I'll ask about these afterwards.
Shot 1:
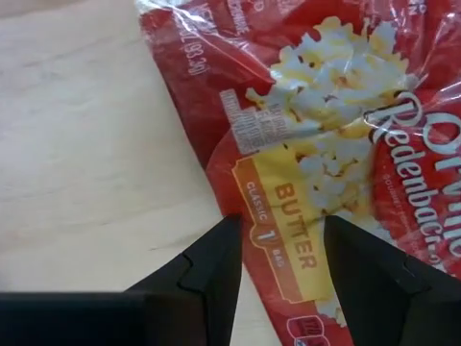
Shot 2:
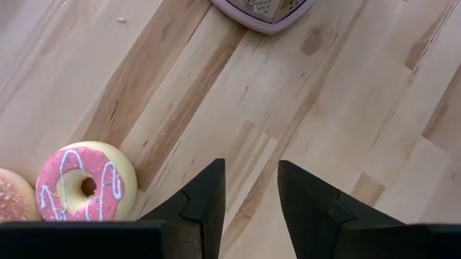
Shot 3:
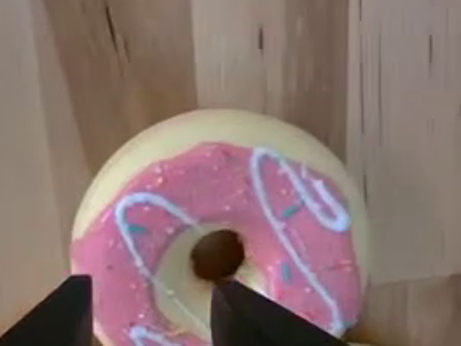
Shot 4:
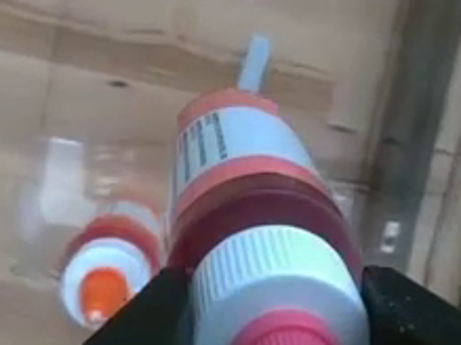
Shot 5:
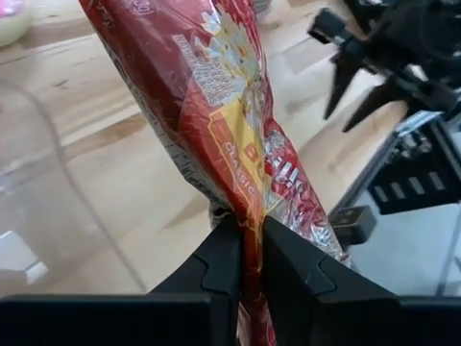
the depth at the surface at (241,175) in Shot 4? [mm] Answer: 118 mm
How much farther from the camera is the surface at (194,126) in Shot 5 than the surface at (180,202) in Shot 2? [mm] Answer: 22 mm
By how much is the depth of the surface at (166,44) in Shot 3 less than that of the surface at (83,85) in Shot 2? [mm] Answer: 86 mm
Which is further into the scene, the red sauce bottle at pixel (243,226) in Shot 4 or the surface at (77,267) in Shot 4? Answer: The surface at (77,267) in Shot 4
